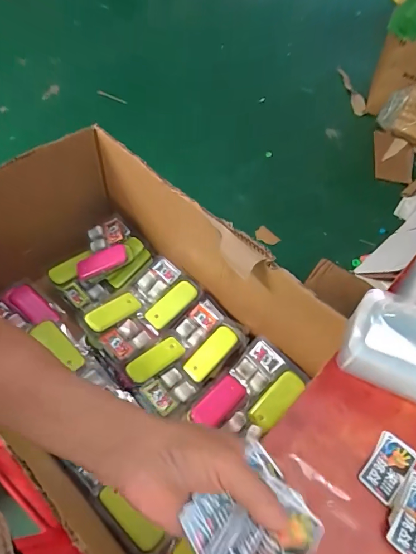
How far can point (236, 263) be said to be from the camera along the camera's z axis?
22.22 inches

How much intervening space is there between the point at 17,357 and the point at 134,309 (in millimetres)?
415

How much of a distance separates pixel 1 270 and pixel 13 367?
0.532 meters

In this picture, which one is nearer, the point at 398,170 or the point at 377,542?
the point at 377,542

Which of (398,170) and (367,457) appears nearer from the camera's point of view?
(367,457)

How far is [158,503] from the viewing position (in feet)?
0.777

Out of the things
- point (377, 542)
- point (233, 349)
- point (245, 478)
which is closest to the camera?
point (245, 478)

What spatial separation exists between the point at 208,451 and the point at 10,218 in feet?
2.218

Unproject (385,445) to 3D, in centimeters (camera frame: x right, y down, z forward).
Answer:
(16.2, 15.4, 34.2)

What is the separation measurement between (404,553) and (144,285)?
1.820 feet

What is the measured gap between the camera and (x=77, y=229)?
2.530 ft

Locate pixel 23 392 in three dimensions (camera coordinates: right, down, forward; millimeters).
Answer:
(-136, 85, 275)

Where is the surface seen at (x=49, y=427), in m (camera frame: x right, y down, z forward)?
(-0.111, 0.105, 0.262)

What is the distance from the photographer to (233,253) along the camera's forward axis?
56.3cm

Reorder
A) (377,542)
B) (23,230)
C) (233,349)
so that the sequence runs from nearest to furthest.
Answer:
1. (377,542)
2. (233,349)
3. (23,230)

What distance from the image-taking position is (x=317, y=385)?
36.8cm

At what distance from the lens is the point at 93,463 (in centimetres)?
24.2

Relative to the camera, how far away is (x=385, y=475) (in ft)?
1.077

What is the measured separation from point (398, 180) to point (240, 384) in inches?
53.83

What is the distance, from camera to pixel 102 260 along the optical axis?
0.754 metres

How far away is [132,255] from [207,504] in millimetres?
581

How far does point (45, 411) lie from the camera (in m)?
0.267

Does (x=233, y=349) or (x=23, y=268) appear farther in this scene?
(x=23, y=268)
